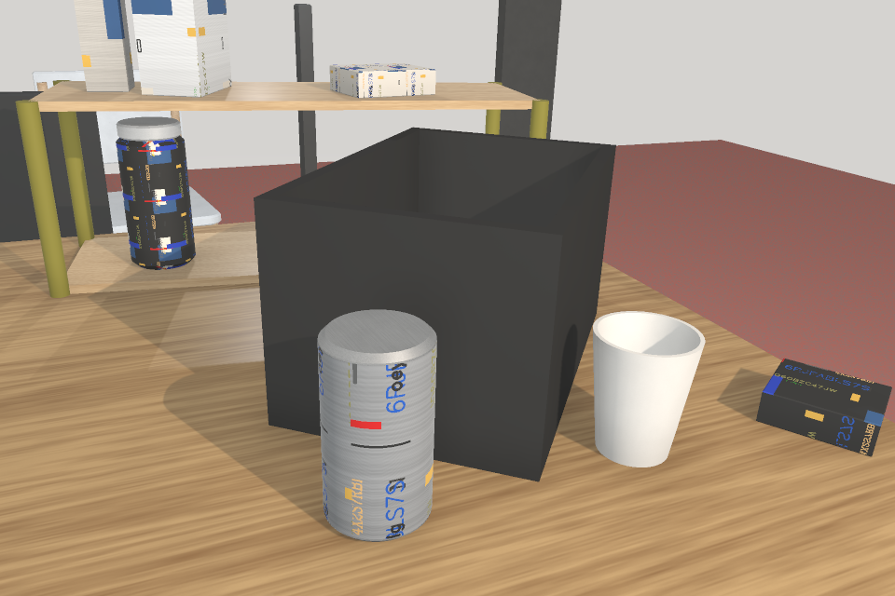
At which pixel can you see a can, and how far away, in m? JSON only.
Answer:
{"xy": [377, 423], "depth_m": 0.404}

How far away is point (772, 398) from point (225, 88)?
0.622 metres

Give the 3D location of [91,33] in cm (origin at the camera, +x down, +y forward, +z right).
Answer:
(-25.9, 74.1, -34.8)

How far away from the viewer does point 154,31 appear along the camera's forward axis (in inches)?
28.69

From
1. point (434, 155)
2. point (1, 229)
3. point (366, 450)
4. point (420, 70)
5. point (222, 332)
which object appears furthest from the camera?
point (1, 229)

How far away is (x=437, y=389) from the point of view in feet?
1.627

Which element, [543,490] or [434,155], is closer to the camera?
[543,490]

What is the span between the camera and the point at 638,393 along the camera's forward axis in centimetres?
48.8

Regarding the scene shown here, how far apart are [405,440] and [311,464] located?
12.1cm

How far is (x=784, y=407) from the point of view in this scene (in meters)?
0.562

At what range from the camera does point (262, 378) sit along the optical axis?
615 millimetres

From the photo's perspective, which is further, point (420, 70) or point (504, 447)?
point (420, 70)

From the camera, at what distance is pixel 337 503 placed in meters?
0.433

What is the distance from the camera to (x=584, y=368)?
65.1 cm

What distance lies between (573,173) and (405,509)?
15.45 inches

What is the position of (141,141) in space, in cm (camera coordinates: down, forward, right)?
(-15.7, 75.8, -30.7)

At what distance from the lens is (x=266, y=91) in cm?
80.7

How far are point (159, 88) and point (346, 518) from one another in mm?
513
